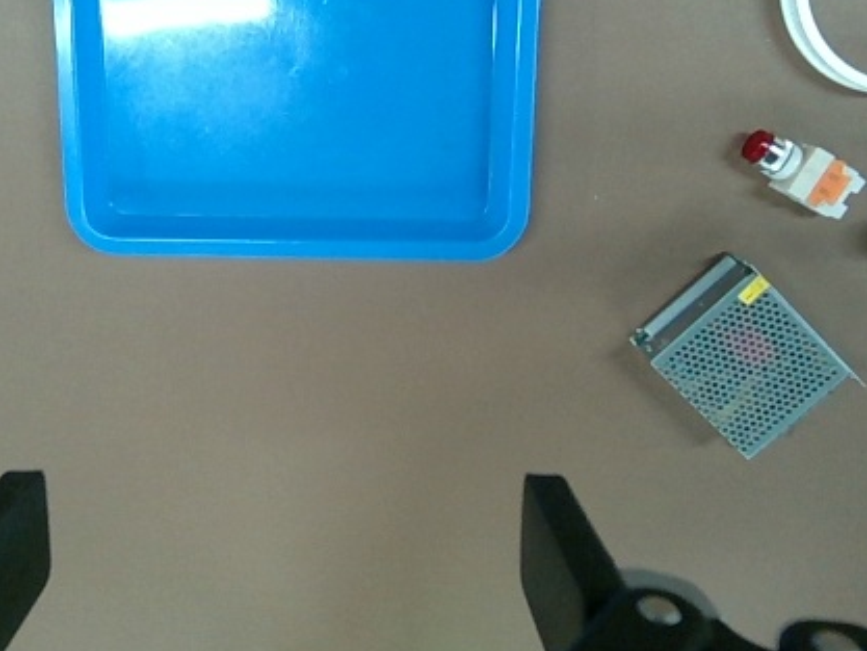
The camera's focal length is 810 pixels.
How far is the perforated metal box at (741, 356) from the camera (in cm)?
58.1
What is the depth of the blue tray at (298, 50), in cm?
56.6
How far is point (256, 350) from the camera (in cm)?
62.9
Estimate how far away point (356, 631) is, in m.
0.675
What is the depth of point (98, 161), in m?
0.596
